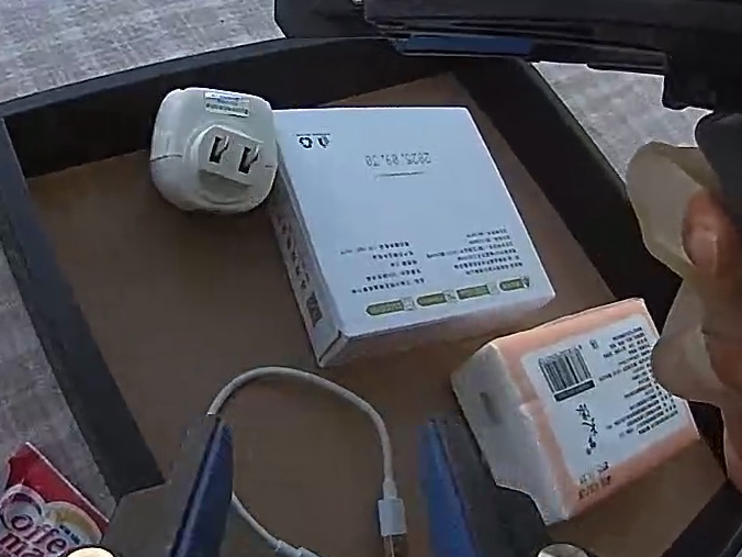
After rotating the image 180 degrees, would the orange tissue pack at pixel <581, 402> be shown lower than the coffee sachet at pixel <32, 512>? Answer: yes
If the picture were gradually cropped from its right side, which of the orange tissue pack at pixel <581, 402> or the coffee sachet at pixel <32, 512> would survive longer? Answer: the coffee sachet
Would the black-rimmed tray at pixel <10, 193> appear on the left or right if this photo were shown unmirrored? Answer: left
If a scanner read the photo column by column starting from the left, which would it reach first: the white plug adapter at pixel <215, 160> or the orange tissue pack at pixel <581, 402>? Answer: the white plug adapter
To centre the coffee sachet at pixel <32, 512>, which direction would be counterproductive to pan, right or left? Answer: right
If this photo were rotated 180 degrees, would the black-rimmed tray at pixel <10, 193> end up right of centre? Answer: yes
